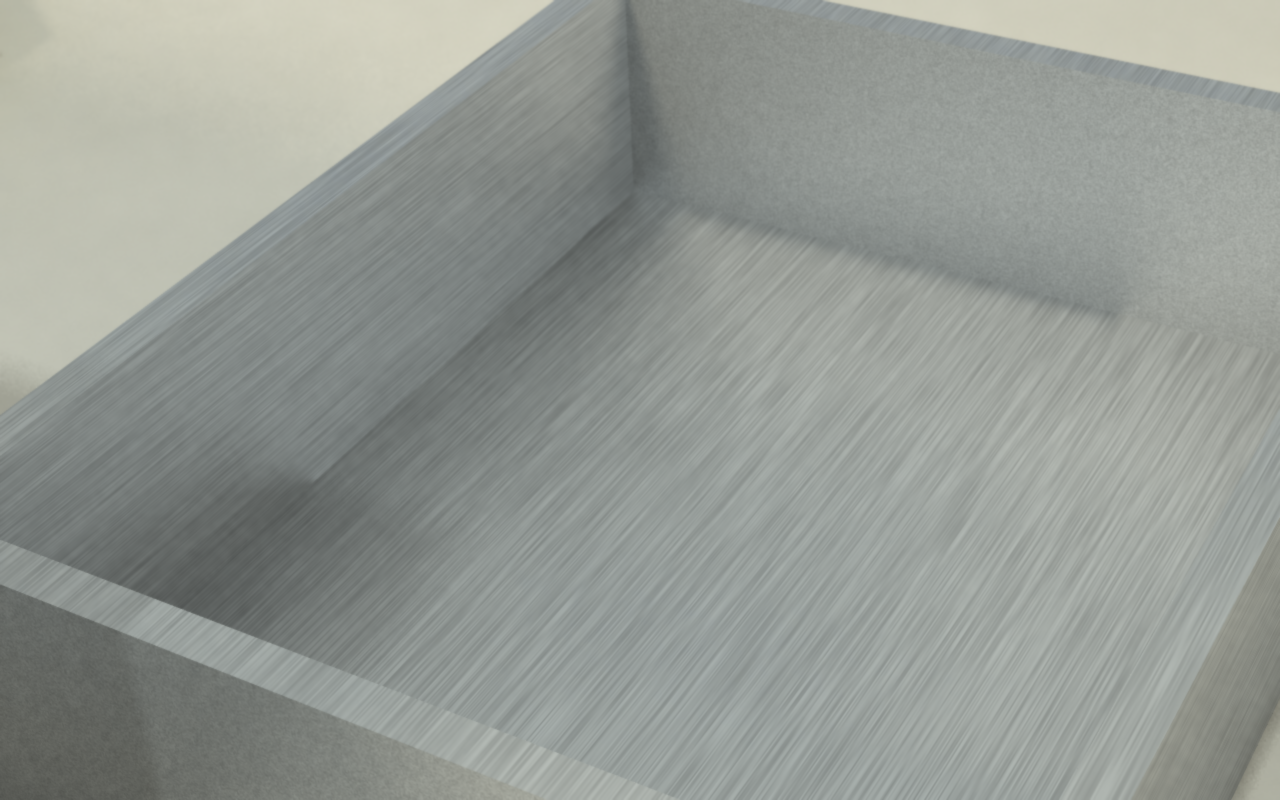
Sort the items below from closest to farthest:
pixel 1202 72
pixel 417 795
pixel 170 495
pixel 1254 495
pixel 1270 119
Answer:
pixel 417 795 < pixel 1254 495 < pixel 170 495 < pixel 1270 119 < pixel 1202 72

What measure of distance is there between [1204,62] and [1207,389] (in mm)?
148

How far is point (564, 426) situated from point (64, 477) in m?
0.109

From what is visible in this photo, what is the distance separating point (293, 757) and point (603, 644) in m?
0.088

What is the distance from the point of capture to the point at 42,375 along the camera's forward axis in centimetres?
45.5

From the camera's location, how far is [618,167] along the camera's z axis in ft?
1.617

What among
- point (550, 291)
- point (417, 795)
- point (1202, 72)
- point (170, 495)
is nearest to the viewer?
point (417, 795)

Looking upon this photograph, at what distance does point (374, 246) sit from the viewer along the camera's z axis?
41.4 centimetres

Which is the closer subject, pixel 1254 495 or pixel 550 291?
pixel 1254 495

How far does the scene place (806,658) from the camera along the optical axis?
0.372 m

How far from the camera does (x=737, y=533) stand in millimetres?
400

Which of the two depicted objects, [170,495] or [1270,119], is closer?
[170,495]

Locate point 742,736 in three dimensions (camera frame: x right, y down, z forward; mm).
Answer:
(17, 54, 357)

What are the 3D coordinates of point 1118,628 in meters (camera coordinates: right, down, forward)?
(0.081, 0.039, 0.375)

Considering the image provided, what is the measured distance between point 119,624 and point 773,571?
0.128m

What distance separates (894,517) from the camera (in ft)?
1.319

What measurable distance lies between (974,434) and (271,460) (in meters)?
0.132

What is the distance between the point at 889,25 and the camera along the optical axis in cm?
44.9

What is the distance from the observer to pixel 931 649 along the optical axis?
37.3cm

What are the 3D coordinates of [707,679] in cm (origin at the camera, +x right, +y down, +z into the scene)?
(1.1, 4.7, 36.9)

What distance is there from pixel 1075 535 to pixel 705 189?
135mm

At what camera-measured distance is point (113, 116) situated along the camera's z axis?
54.8cm
